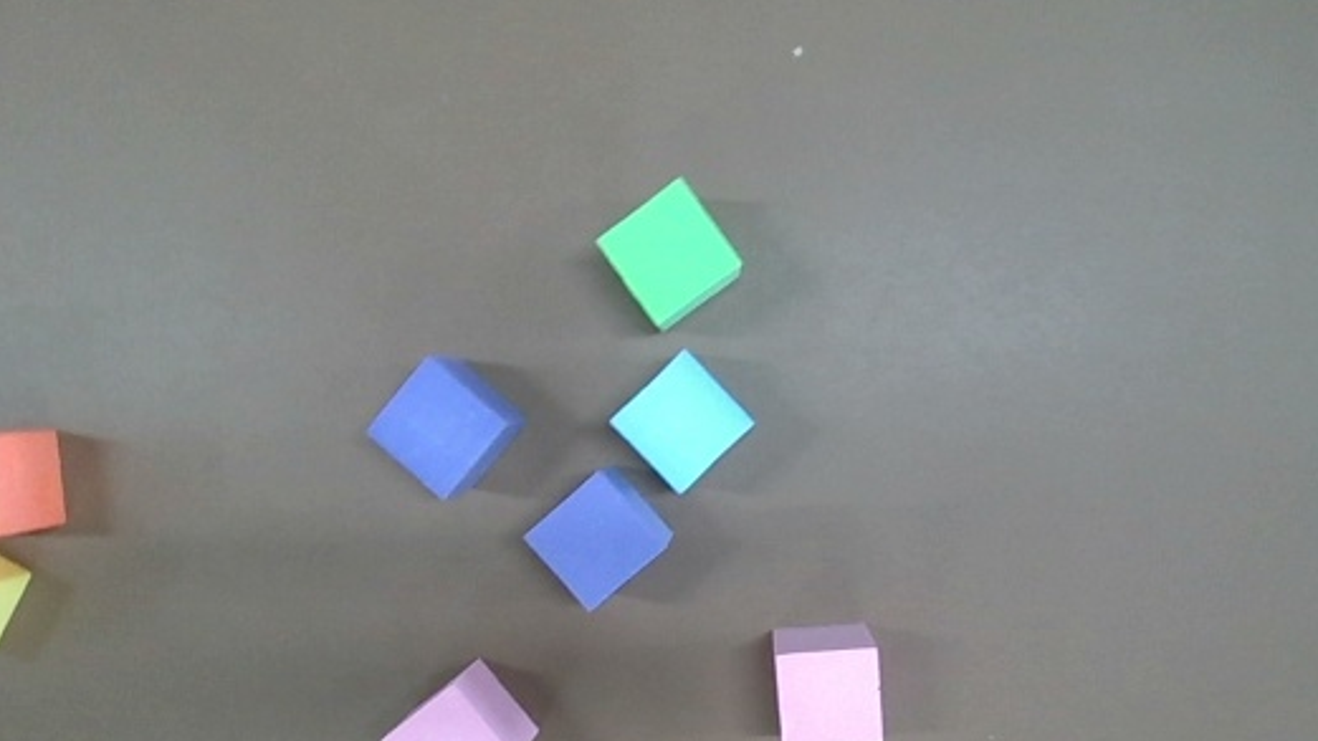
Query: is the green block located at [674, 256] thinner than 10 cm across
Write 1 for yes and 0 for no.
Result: 1
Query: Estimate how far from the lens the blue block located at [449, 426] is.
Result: 56.9 cm
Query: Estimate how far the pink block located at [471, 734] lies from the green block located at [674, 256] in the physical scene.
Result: 30.6 cm
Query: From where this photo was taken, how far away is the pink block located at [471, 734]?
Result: 58.7 cm
